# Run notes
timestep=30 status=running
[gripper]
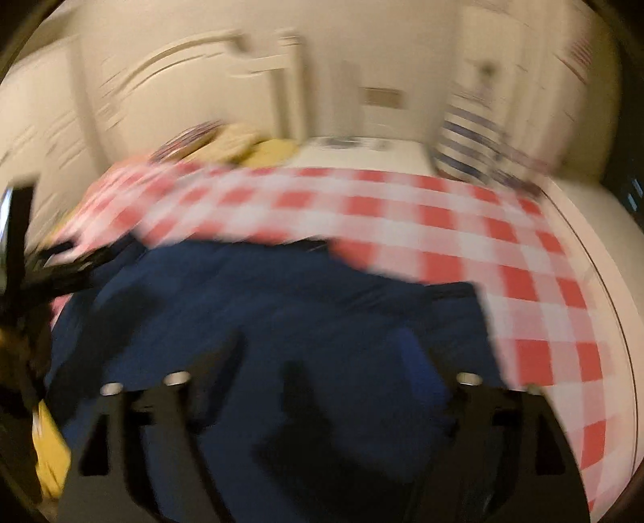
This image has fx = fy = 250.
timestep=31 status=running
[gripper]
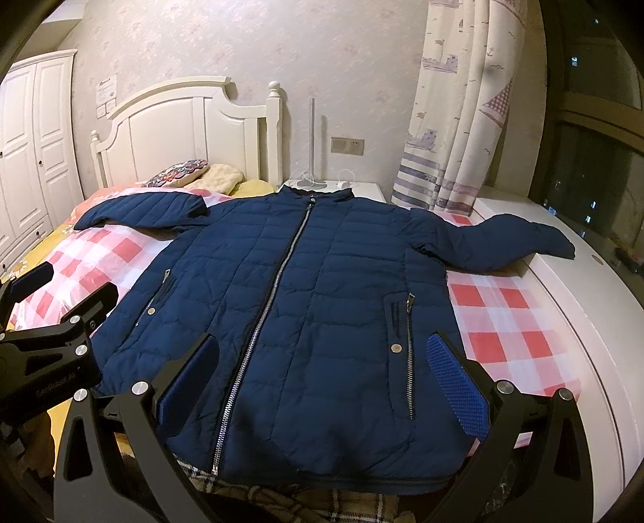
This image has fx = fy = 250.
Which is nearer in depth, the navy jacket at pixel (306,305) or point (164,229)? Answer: the navy jacket at pixel (306,305)
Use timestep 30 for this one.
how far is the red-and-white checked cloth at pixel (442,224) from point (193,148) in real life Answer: roughly 94.7 cm
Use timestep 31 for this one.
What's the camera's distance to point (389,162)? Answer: roughly 118.9 cm
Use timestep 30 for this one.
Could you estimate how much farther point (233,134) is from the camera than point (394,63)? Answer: roughly 19.8 cm
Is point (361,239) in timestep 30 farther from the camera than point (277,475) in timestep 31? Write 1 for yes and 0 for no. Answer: 1
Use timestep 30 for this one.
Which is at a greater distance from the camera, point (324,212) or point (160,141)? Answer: point (160,141)
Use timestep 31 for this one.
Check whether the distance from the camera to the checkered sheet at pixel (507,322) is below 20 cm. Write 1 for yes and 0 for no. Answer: 0
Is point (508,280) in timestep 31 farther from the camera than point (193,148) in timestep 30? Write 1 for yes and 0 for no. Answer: 0
